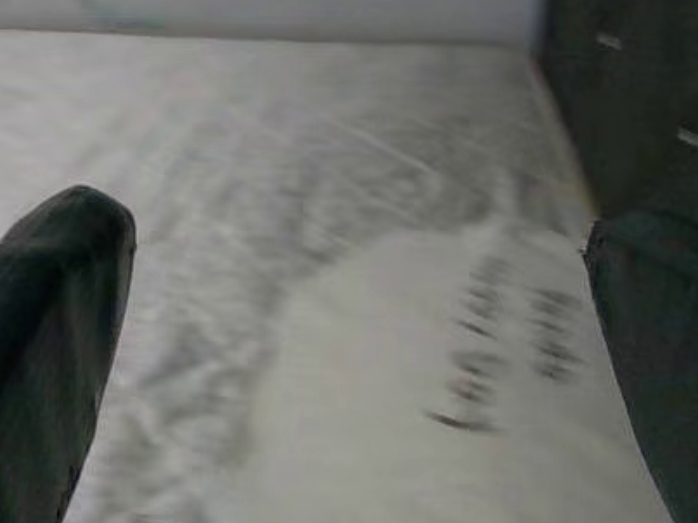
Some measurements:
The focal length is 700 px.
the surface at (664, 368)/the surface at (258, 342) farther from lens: surface at (258, 342)
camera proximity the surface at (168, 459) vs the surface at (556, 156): surface at (168, 459)
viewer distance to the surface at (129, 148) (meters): 0.926
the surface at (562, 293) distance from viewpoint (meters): 0.458
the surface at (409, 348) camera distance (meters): 0.411
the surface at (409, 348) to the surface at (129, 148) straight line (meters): 0.644
